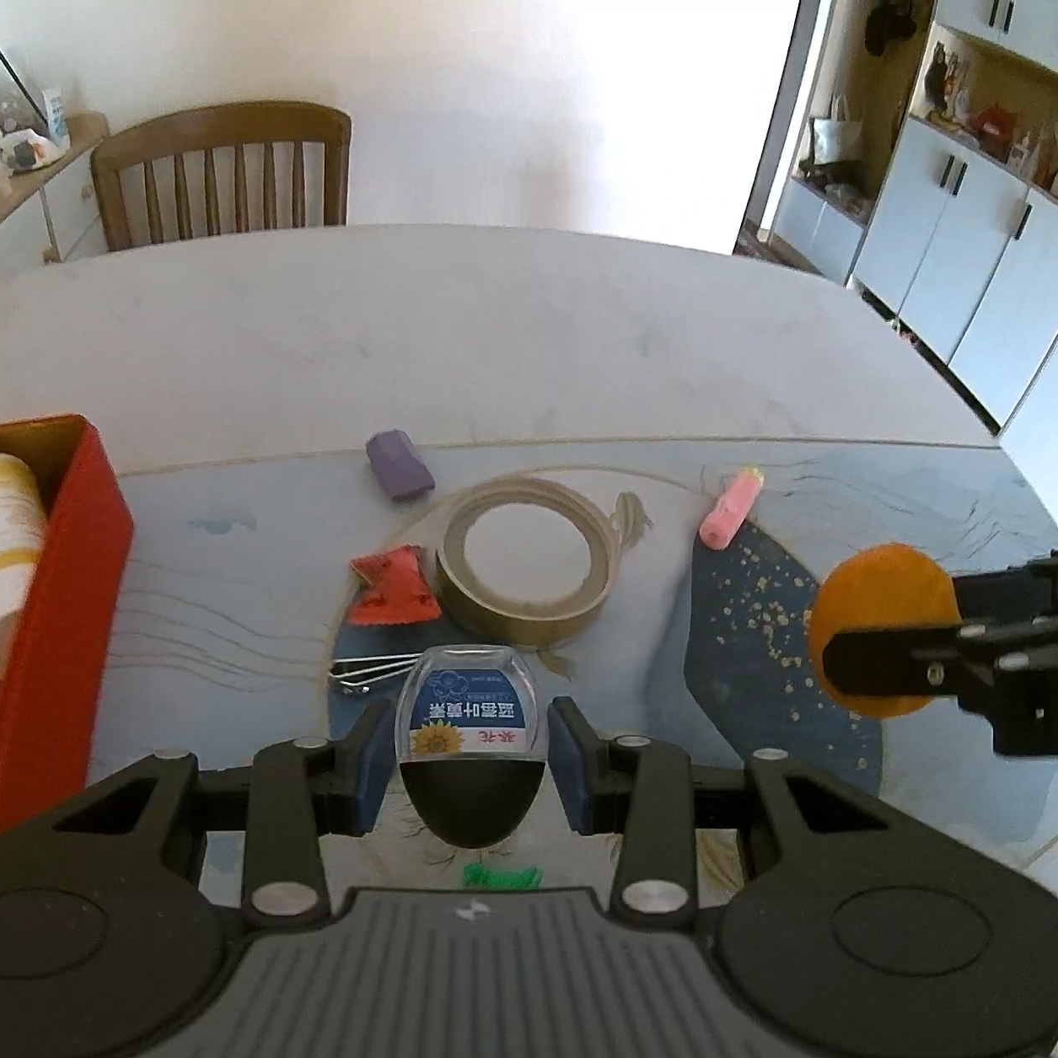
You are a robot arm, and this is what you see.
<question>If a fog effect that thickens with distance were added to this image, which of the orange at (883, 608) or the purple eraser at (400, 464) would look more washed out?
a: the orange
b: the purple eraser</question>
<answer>b: the purple eraser</answer>
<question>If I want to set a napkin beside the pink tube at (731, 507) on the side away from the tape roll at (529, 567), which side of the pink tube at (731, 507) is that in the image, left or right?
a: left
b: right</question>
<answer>b: right</answer>
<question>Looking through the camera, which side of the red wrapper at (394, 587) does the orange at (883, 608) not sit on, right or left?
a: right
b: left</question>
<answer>b: left</answer>
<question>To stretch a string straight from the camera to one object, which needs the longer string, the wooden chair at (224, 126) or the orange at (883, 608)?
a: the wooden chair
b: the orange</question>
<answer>a: the wooden chair</answer>
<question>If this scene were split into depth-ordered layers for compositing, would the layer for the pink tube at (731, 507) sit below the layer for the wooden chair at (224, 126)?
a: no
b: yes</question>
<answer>a: no</answer>
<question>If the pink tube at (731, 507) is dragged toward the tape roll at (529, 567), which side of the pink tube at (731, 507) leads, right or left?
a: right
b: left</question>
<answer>b: left</answer>
